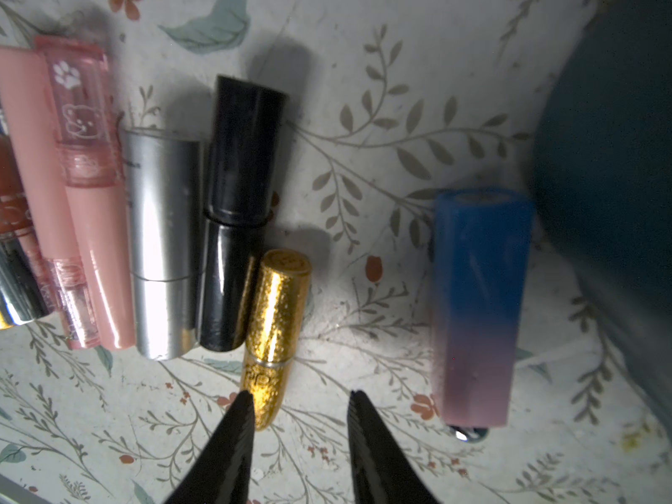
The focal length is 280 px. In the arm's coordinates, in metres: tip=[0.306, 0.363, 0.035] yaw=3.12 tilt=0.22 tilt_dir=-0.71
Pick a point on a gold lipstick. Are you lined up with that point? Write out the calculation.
Gold lipstick: pixel (279, 322)
Spot straight below the gripper: (318, 358)
Error right in the image: about -0.011 m
Error up in the image: about 0.026 m
Image right, in the arm's axes = (cos(yaw), sin(yaw)) = (cos(3.12), sin(3.12)) = (-1.000, 0.022)
Image up, in the arm's axes = (-sin(yaw), cos(yaw)) = (-0.022, -1.000)
Move = error right * image right + error up * image up = -0.011 * (-1.000, 0.022) + 0.026 * (-0.022, -1.000) = (0.010, -0.026) m
Target = tip + move = (0.306, 0.363) + (0.010, -0.026) = (0.316, 0.337) m
Distance to move = sqrt(0.010^2 + (-0.026)^2) = 0.028 m
Lined up (within 0.02 m)? 0.028 >= 0.02, so no
